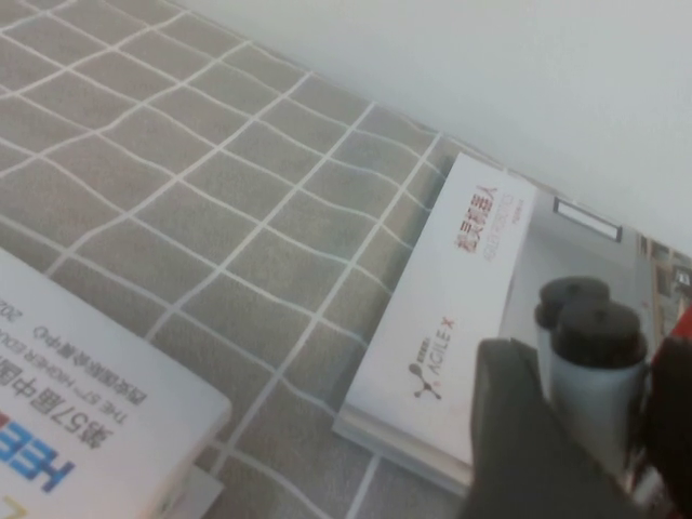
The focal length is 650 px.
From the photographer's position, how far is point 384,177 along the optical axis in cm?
36.6

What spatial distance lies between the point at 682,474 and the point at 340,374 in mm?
159

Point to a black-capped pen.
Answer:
[597, 330]

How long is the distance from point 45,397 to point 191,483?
55 mm

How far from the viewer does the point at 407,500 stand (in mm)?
228

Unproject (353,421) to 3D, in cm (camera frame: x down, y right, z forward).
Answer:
(5.6, 0.6, 23.7)

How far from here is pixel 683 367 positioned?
0.105m

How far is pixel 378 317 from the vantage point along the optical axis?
28.6 centimetres

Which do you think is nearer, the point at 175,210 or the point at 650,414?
the point at 650,414

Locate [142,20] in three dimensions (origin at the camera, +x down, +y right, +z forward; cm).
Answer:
(-15.6, -12.4, 41.7)

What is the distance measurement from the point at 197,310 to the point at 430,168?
18.5 cm

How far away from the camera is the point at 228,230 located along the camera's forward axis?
29.8 centimetres

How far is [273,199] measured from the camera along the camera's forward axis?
1.064ft

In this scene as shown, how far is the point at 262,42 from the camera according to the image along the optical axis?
0.460 meters

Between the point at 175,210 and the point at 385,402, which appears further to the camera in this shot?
the point at 175,210

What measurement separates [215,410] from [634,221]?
0.329m

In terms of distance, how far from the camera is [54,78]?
34.3cm

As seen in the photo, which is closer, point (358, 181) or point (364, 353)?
point (364, 353)
